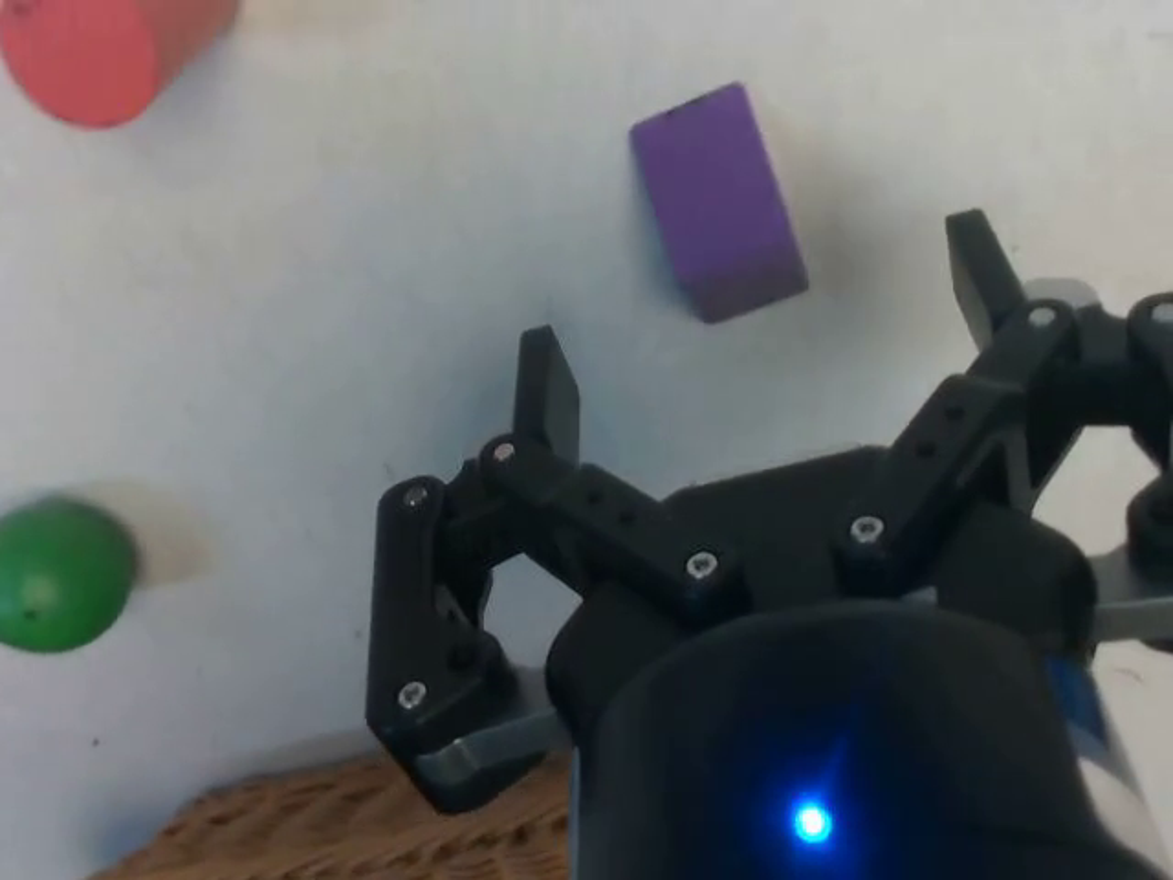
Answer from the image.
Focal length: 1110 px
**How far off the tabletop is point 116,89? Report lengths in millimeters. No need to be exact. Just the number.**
57

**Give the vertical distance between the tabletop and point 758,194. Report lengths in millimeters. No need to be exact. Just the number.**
25

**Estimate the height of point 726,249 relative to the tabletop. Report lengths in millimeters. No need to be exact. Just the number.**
31

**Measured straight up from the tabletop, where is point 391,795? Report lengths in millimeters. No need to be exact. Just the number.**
27

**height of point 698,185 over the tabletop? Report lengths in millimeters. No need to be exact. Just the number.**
20

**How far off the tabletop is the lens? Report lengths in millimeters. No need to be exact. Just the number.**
261

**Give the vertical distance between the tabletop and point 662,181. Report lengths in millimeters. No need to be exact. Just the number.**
17

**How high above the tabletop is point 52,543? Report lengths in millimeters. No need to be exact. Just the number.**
25

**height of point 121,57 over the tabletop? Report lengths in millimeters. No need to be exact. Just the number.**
58

